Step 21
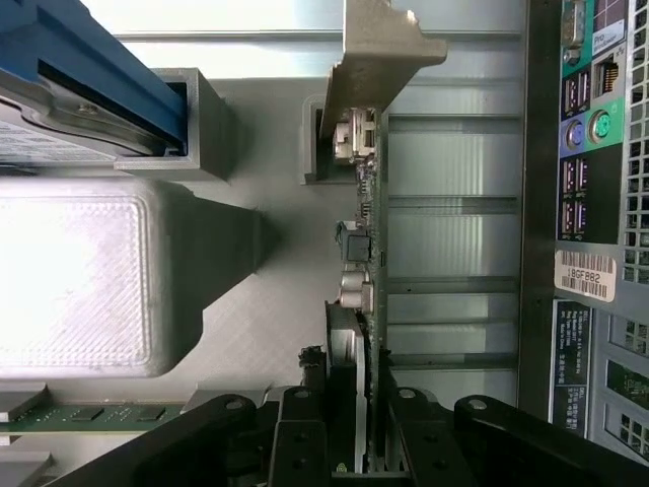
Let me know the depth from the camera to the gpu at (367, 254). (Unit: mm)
135
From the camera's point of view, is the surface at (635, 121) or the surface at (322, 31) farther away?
surface at (322, 31)
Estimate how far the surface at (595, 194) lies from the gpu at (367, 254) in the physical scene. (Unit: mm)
97
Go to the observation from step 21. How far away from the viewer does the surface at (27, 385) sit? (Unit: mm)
193
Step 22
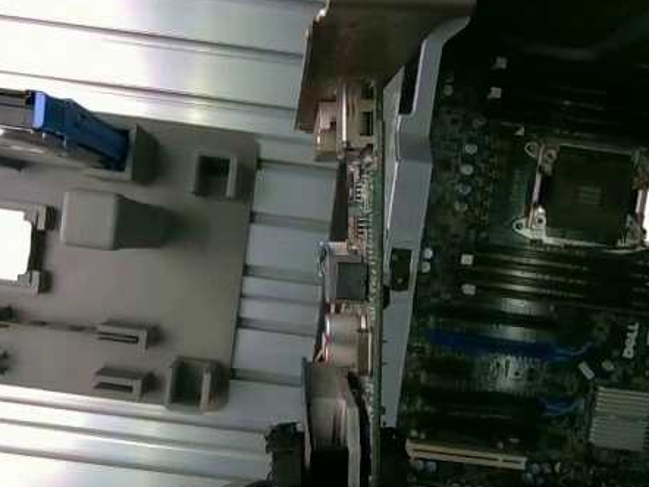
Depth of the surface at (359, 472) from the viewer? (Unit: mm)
118
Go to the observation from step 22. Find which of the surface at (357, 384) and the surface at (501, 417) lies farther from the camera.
surface at (501, 417)
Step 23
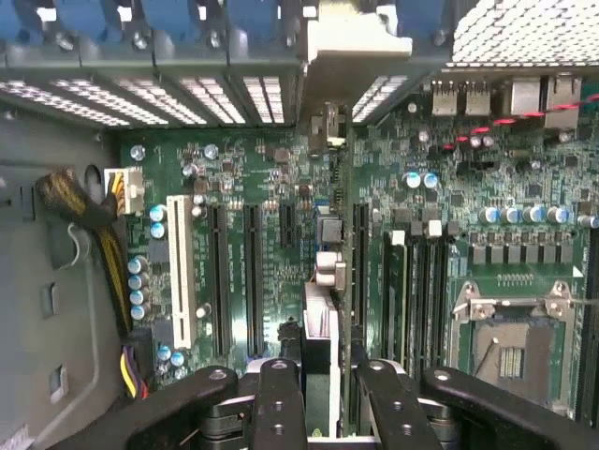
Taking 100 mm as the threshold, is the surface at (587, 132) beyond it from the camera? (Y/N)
Y
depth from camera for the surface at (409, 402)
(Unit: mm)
86
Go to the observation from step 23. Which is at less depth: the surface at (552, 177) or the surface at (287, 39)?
surface at (287, 39)
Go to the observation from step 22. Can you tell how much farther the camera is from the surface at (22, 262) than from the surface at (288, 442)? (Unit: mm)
268
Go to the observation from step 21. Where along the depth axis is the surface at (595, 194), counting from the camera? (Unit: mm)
155
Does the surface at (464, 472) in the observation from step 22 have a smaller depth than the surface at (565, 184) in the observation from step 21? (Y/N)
N
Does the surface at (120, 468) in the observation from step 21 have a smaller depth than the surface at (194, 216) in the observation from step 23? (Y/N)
Y
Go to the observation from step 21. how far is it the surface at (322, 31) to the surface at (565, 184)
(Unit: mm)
132
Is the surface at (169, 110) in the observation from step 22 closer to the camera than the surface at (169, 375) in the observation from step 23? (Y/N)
N
